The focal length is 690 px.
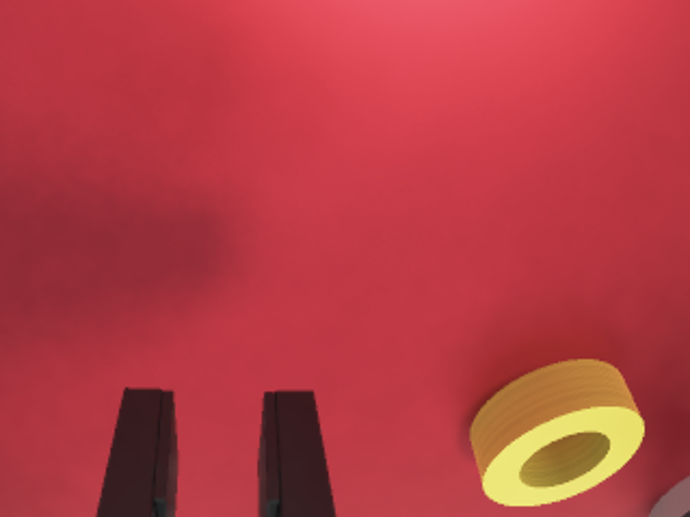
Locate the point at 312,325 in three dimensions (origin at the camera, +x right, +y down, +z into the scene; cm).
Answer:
(-0.8, 1.8, 18.1)

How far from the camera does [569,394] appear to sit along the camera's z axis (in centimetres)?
19.8

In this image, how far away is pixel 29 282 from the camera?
0.522 ft

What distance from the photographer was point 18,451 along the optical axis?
205 millimetres

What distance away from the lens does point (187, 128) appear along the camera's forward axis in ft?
0.454

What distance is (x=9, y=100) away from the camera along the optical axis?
12.7cm

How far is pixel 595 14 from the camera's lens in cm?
13.5

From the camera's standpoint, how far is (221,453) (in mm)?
215

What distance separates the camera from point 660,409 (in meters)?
0.239

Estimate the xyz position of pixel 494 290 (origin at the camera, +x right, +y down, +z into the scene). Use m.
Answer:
(0.040, 0.009, 0.183)

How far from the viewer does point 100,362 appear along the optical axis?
181 millimetres
